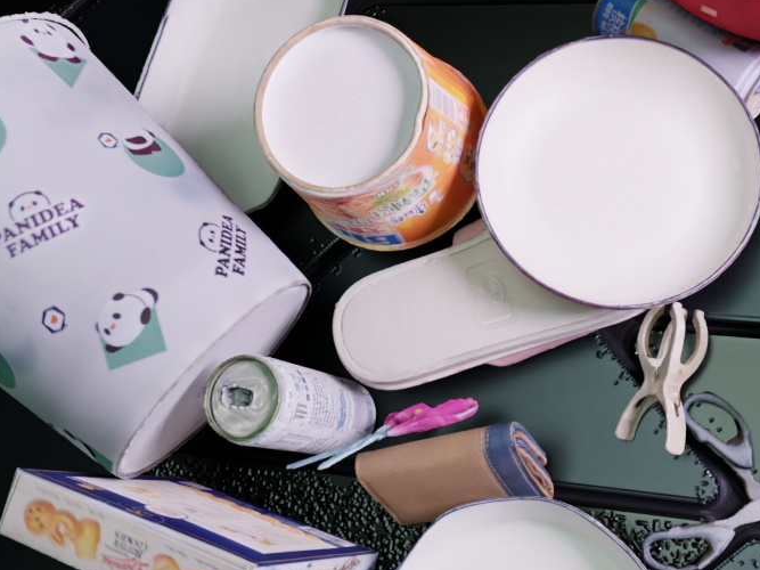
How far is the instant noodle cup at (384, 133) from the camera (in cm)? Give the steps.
Opposite edges: (369, 17), (369, 250)
True size across the view ≈ 15.9 cm
Size in pixels = 250 - 17 = 233 px
Focal length ≈ 1050 px
Distance from the camera = focal length × true size / size in pixels = 1050 × 15.9 / 233 = 71.7 cm
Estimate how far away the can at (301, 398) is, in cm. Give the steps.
Opposite edges: (204, 394), (376, 415)
True size across the view ≈ 11.9 cm
Size in pixels = √((376 - 204)² + (415 - 394)²) = 173 px
Distance from the camera = focal length × true size / size in pixels = 1050 × 11.9 / 173 = 72.2 cm
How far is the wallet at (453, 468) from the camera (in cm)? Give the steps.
Opposite edges: (366, 491), (546, 456)
True size across the view ≈ 12.4 cm
Size in pixels = √((546 - 366)² + (491 - 456)²) = 183 px
Distance from the camera = focal length × true size / size in pixels = 1050 × 12.4 / 183 = 71.1 cm
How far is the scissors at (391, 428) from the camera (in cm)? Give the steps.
Opposite edges: (287, 466), (474, 400)
True size across the view ≈ 13.6 cm
Size in pixels = √((474 - 287)² + (466 - 400)²) = 198 px
Distance from the camera = focal length × true size / size in pixels = 1050 × 13.6 / 198 = 72.1 cm
